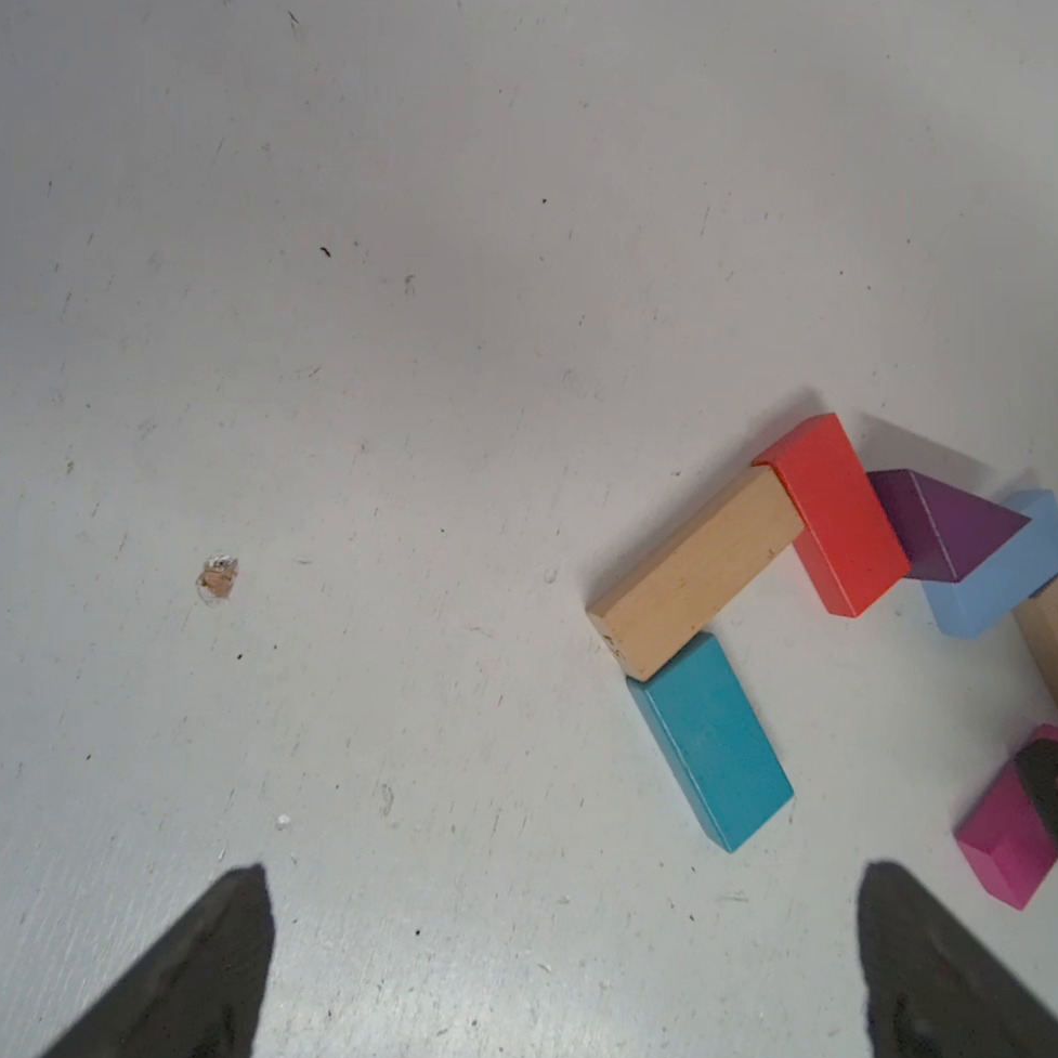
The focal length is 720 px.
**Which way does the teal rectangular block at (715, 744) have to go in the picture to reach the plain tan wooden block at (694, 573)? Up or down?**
Up

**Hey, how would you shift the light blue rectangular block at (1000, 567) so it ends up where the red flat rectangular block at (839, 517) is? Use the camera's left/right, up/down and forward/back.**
Left: 69 mm, then up: 19 mm, then back: 21 mm

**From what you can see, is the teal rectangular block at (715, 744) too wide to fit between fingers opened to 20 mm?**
Yes

